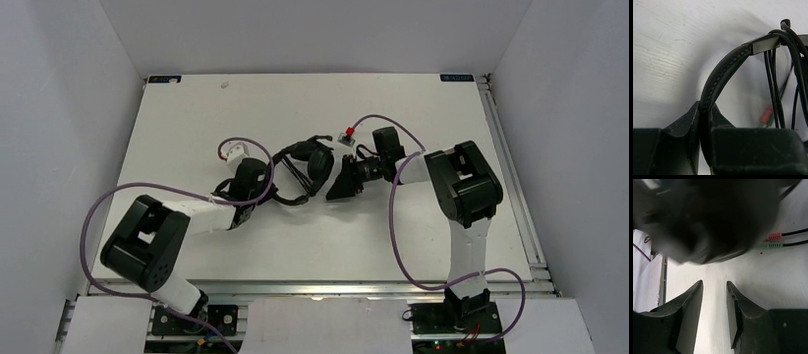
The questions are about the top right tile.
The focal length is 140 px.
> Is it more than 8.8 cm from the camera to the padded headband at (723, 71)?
Yep.
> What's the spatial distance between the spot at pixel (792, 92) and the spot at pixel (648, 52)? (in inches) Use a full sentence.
Going straight from the spot at pixel (792, 92) to the spot at pixel (648, 52) covers 9.0 in.
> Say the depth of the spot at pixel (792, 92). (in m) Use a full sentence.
The camera is separated from the spot at pixel (792, 92) by 0.252 m.
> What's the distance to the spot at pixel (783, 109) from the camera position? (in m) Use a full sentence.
The estimated depth of the spot at pixel (783, 109) from the camera is 0.245 m.
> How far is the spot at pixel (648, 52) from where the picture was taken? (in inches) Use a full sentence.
The estimated depth of the spot at pixel (648, 52) from the camera is 5.1 in.
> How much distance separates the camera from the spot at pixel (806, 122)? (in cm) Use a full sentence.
Measured from the camera, the spot at pixel (806, 122) is 12.9 cm away.
